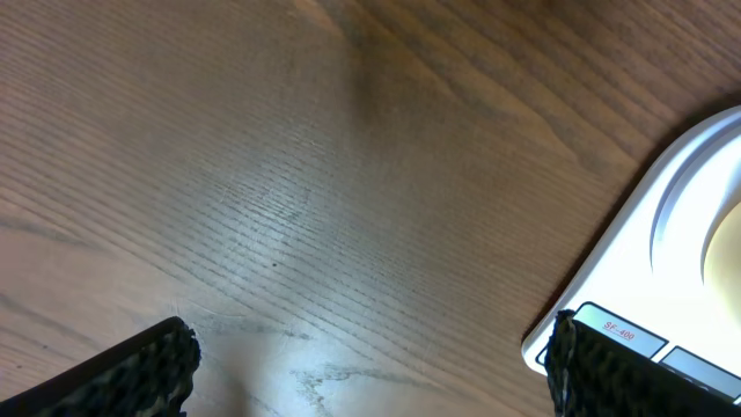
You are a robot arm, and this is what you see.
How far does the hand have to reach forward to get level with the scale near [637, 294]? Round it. Something like 11 cm.
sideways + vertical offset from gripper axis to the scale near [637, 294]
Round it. The gripper should go 16 cm right and 8 cm down.
